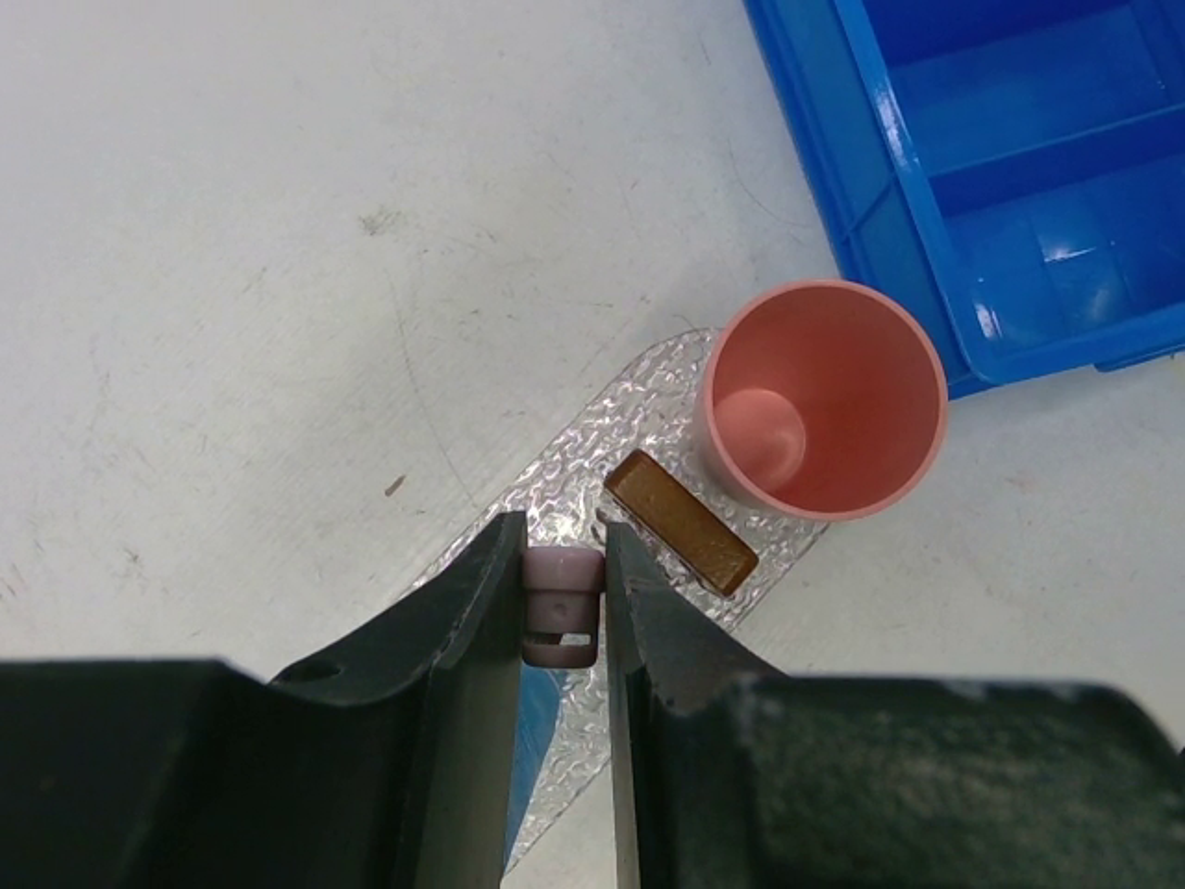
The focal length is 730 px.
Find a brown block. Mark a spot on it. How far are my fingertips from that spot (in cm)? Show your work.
Where the fingertips would meet: pixel (564, 536), depth ≈ 14.9 cm
Brown block: pixel (682, 523), depth ≈ 25.3 cm
Forward = object depth - fingertip depth = 25.3 - 14.9 = 10.4 cm
Right of the fingertips ≈ 3.7 cm
Down from the fingertips ≈ 0.7 cm
Distance = √(forward² + right² + down²) = √(10.4² + 3.7² + 0.7²) = 11.1 cm
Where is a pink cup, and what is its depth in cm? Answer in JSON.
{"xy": [823, 399], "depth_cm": 30.9}
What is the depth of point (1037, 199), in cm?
35.3
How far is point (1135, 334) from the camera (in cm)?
26.1
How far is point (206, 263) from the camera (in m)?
0.35
